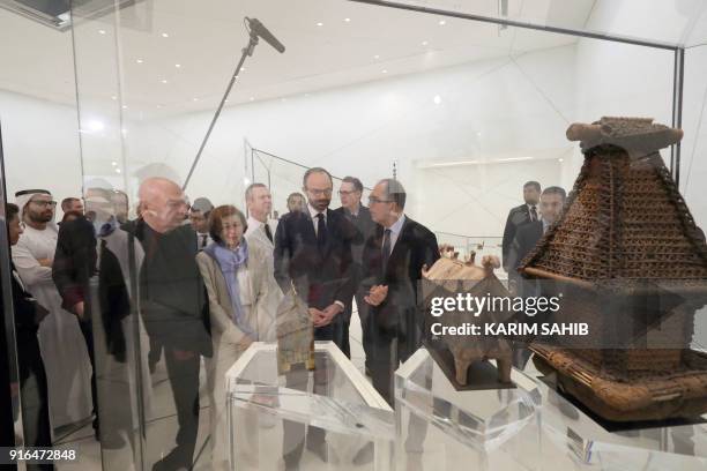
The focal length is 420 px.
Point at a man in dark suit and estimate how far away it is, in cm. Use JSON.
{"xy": [394, 283], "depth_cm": 252.1}
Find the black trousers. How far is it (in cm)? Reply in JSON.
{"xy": [302, 386], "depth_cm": 235.0}
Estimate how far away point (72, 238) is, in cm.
253.1
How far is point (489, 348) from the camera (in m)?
1.968
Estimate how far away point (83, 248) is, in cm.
254.3
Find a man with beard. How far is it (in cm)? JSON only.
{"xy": [59, 319], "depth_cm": 261.9}
